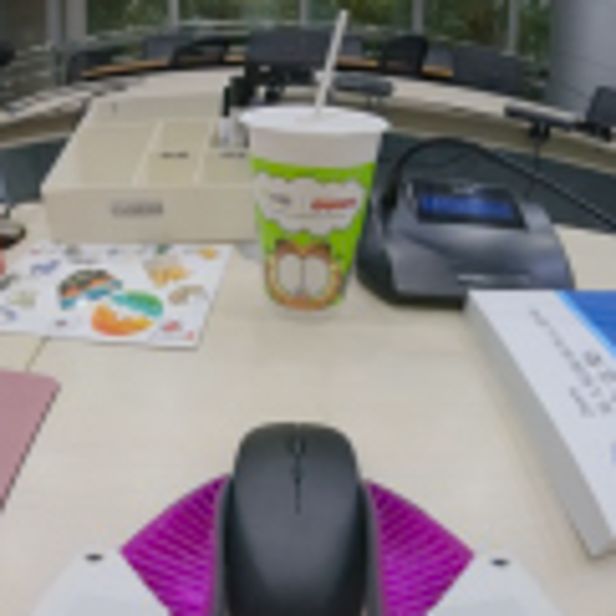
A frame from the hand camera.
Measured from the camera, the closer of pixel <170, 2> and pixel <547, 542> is pixel <547, 542>.
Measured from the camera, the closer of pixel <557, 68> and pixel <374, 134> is pixel <374, 134>.
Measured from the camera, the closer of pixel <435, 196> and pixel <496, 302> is pixel <496, 302>.
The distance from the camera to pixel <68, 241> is 39.8 cm.
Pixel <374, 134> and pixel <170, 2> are 501.5 cm apart.
